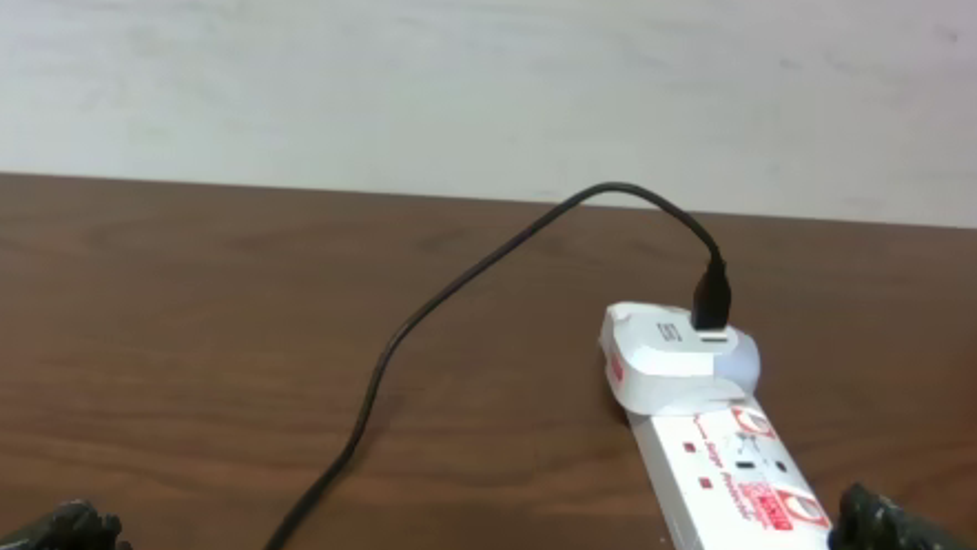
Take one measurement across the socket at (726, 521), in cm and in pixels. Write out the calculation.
Physical span ≈ 6.5 cm
Opposite edges: (674, 541), (812, 490)
Apparent span = √((812 - 674)² + (541 - 490)²) = 147 px
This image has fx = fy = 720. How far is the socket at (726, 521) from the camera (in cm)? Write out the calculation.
Distance from the camera = focal length · physical span / apparent span = 720 · 6.5 / 147 = 31.8 cm
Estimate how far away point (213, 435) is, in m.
0.346
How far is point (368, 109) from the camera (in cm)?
57.9
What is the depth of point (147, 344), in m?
0.408
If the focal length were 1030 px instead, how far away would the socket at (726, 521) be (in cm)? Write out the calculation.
Distance from the camera = focal length · physical span / apparent span = 1030 · 6.5 / 147 = 45.5 cm
